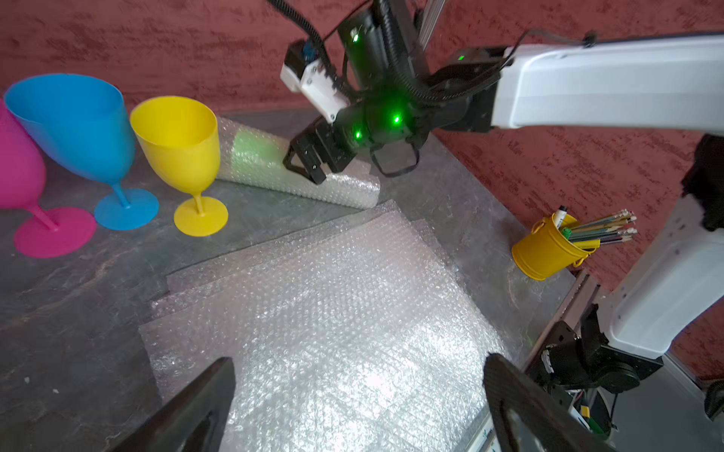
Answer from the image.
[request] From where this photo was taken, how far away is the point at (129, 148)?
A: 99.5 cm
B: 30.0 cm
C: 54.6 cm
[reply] B: 30.0 cm
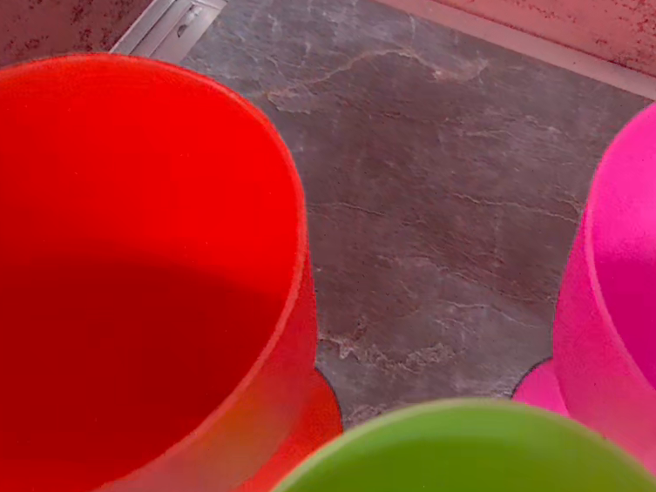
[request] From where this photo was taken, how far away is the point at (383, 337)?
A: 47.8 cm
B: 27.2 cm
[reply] B: 27.2 cm
